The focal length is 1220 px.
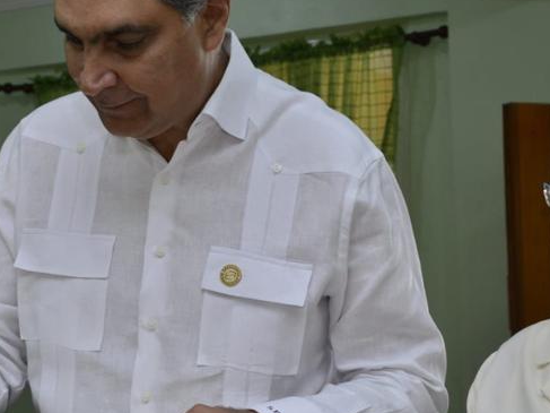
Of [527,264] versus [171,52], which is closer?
[171,52]

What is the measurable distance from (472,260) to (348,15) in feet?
4.41

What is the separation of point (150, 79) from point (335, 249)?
0.33 metres

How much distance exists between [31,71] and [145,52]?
5.65m

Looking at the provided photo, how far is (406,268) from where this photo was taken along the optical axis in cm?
157

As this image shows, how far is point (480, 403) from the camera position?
1.92 meters

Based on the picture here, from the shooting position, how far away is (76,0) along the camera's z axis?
4.50ft

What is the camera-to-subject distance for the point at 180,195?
161cm

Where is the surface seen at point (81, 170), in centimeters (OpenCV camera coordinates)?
(-26, -5, 167)

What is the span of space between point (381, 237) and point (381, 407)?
0.78ft

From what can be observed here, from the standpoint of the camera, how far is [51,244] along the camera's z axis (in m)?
1.61

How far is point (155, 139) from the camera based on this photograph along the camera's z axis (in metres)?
1.64

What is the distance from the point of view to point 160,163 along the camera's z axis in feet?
5.38

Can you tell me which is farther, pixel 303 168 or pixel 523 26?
pixel 523 26

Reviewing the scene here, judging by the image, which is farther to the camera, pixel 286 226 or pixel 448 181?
pixel 448 181

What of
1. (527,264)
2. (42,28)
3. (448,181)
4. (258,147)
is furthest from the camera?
(42,28)

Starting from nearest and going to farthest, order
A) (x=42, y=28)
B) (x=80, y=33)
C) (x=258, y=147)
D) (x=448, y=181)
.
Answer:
(x=80, y=33) < (x=258, y=147) < (x=448, y=181) < (x=42, y=28)

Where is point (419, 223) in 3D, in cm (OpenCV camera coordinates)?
(67, 8, 566)

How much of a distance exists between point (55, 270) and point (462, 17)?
160 inches

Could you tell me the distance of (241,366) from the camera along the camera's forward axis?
1546 mm

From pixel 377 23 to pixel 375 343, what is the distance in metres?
4.36

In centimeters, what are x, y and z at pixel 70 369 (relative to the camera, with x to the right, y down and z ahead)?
(-27, 21, 159)

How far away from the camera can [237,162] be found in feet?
5.30
